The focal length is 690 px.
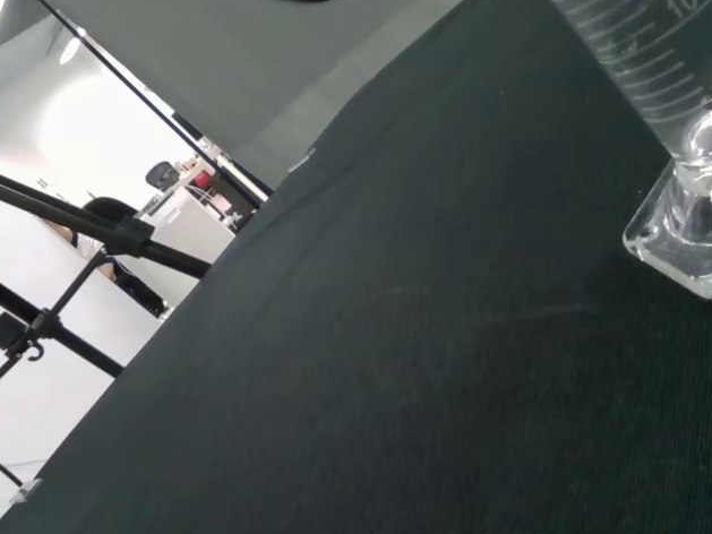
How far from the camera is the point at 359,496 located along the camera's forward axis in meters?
0.174

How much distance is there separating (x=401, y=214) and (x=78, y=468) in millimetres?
269

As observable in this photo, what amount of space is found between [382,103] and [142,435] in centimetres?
38.7

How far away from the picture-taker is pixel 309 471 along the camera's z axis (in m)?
0.203

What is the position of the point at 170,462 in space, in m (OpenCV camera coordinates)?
(-0.082, 0.087, 0.308)

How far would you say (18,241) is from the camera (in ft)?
7.279

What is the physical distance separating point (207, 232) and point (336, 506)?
2533 mm

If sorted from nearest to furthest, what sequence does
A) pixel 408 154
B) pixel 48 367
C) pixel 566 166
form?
pixel 566 166 < pixel 408 154 < pixel 48 367

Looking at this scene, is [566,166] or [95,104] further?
[95,104]

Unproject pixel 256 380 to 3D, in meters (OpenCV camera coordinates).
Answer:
(-0.044, 0.050, 0.303)

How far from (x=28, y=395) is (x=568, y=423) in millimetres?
1913

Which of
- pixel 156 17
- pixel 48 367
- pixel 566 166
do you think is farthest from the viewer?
pixel 48 367

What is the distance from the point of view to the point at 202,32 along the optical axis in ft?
5.179

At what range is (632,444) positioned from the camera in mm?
122

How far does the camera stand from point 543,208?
0.715 ft

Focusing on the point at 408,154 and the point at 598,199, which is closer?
the point at 598,199

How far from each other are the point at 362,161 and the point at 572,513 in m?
0.404

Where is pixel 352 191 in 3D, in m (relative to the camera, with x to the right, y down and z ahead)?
(-0.002, -0.049, 0.447)

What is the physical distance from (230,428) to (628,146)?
0.598ft

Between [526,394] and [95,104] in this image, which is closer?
[526,394]

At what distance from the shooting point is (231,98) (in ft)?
5.397

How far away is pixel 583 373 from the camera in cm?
14.5

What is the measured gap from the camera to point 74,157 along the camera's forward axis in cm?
709.7
